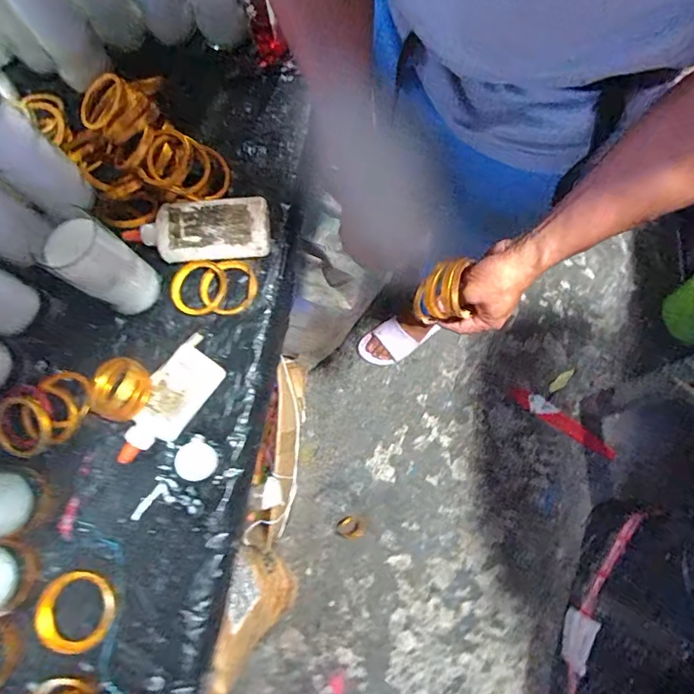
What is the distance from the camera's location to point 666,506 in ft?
2.910

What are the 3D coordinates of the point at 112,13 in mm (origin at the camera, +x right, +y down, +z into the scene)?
(-307, -436, 599)

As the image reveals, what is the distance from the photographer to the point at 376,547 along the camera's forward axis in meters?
1.103

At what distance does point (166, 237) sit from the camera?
1.767 feet

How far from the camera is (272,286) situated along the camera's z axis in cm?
55.3

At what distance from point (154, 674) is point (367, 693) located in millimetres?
795

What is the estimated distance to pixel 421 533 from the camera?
111.5cm

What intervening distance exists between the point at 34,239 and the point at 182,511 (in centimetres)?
36.2

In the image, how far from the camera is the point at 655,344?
117.2 centimetres

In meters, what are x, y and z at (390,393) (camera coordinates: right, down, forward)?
(0.114, 0.122, 1.194)

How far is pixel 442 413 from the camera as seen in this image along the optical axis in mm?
1189

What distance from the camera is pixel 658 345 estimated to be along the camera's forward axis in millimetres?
1166

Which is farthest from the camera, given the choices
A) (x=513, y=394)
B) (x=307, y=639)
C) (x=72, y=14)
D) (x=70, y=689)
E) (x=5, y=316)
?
(x=513, y=394)

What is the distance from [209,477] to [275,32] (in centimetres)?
56.4

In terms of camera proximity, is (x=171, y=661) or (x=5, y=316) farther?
(x=5, y=316)

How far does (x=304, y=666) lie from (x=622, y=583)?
2.323ft

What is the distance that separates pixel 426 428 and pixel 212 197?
0.821 metres

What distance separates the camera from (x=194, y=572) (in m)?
0.471

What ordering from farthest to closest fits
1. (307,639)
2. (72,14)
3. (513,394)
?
(513,394) → (307,639) → (72,14)

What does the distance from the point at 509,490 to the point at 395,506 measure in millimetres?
287

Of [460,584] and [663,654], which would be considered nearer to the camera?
[663,654]

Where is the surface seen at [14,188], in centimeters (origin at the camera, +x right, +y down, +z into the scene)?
(-36.3, -17.3, 50.1)

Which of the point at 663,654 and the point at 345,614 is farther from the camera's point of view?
the point at 345,614
